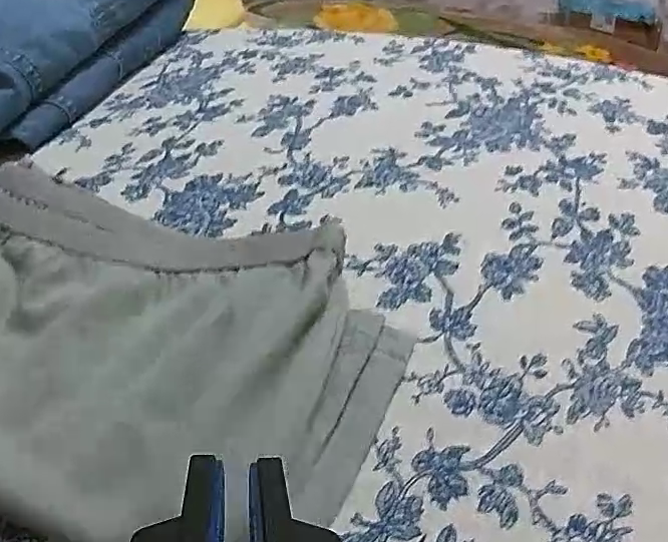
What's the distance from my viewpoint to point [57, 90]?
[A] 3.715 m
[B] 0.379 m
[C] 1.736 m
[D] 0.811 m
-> B
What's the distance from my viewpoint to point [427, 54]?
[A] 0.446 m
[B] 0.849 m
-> A
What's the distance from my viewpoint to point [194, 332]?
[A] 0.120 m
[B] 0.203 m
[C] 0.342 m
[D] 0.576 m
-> B
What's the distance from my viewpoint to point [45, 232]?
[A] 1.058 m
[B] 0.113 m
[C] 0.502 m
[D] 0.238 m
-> D
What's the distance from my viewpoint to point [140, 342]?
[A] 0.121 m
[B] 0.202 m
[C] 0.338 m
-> B
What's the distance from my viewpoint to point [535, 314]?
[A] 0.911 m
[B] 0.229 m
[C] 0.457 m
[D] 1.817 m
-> B
